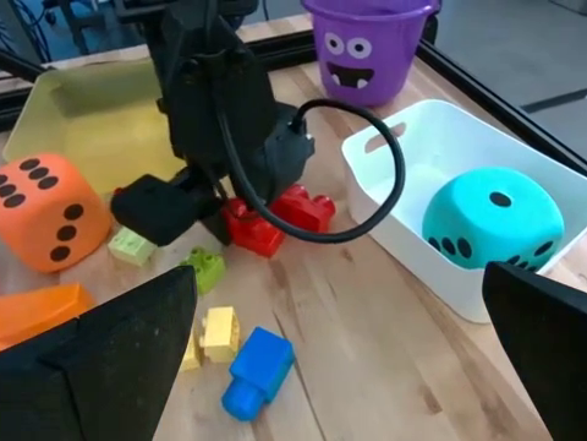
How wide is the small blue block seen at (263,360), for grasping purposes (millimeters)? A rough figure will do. 37
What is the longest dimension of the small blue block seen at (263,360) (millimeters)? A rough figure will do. 60
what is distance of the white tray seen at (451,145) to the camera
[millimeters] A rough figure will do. 434
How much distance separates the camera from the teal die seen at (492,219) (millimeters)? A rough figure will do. 293
